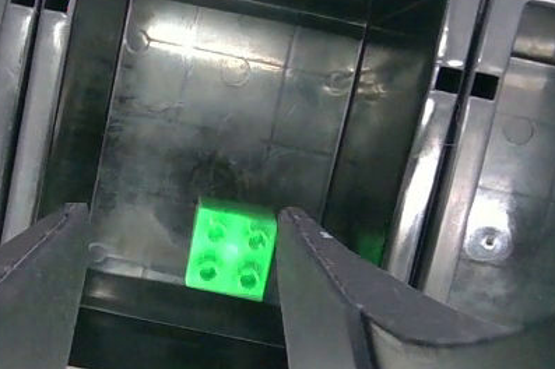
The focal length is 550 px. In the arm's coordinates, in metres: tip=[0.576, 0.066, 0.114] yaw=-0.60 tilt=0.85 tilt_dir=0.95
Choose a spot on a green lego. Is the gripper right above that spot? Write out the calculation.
Green lego: pixel (234, 236)
Where the gripper would land: (182, 188)
Gap right in the picture: about 0.021 m
Gap up in the picture: about -0.016 m
Picture right, in the arm's axes = (cos(yaw), sin(yaw)) = (cos(-0.60), sin(-0.60)) = (0.825, -0.565)
Picture up, in the arm's axes = (-sin(yaw), cos(yaw)) = (0.565, 0.825)
Move = gap right * picture right + gap up * picture up = 0.021 * (0.825, -0.565) + (-0.016) * (0.565, 0.825) = (0.008, -0.025) m
New position = tip + move = (0.576, 0.066) + (0.008, -0.025) = (0.584, 0.041) m
Length of the move = sqrt(0.008^2 + (-0.025)^2) = 0.026 m
Lined up (within 0.02 m)? 0.026 >= 0.02, so no
